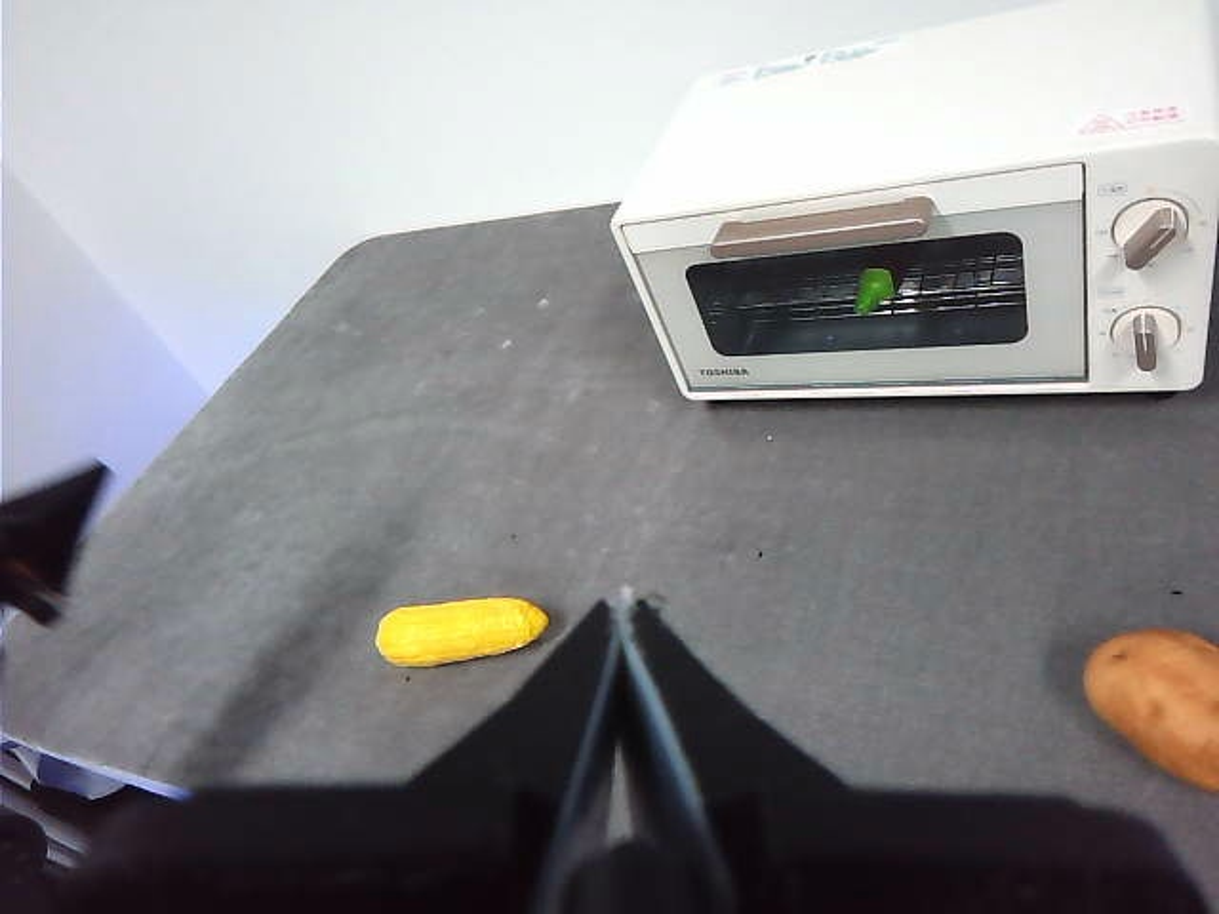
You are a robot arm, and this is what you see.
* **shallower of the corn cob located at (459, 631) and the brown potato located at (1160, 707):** The brown potato.
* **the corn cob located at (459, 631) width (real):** 1.7 inches.
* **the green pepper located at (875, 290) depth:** 22.9 inches.
